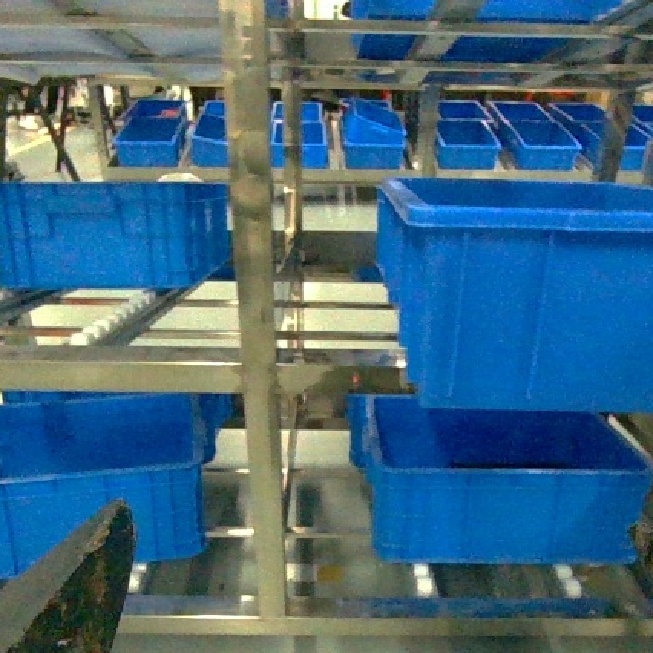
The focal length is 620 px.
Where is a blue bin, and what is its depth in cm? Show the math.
Location: (105, 233)
Edge pixels: (104, 183), (104, 287)
Apparent span = 287 - 183 = 104 px
Real span ≈ 15.4 cm
Distance from the camera = focal length · real span / apparent span = 620 · 15.4 / 104 = 91.8 cm
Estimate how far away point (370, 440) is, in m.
1.03
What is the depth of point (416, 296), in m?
0.54
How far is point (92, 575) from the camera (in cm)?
8.3
